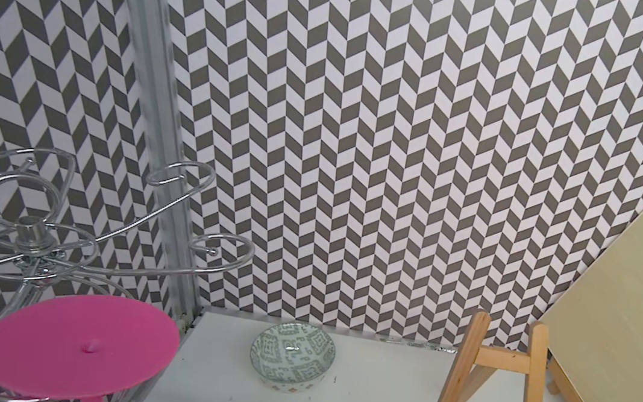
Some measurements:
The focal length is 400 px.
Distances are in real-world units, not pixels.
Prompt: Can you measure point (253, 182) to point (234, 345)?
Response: 245 mm.

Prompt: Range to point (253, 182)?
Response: 677 mm.

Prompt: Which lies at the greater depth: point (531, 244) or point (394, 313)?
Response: Point (394, 313).

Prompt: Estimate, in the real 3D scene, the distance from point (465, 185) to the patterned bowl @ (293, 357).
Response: 373 mm.

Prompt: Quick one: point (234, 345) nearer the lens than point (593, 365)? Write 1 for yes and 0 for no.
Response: 0

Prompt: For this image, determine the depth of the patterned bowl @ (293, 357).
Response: 645 mm.

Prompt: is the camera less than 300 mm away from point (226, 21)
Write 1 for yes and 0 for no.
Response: 0

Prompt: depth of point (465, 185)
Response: 606 mm.

